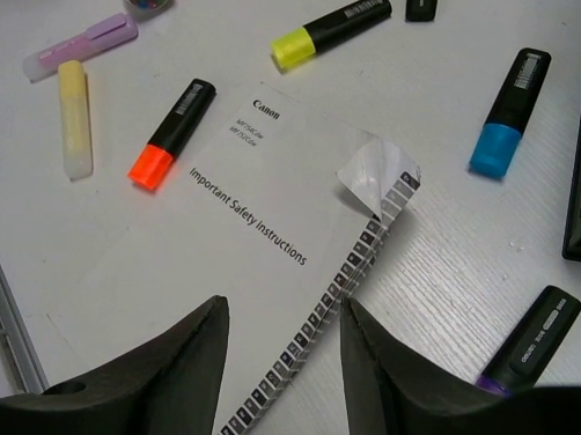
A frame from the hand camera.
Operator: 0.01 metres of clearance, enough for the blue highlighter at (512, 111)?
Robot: No.
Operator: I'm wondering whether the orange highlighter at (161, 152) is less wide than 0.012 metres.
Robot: No.
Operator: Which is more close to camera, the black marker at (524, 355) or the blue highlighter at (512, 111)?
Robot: The black marker.
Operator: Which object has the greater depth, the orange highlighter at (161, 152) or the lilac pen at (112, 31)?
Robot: The lilac pen.
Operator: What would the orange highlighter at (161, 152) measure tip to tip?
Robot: 0.107 metres.
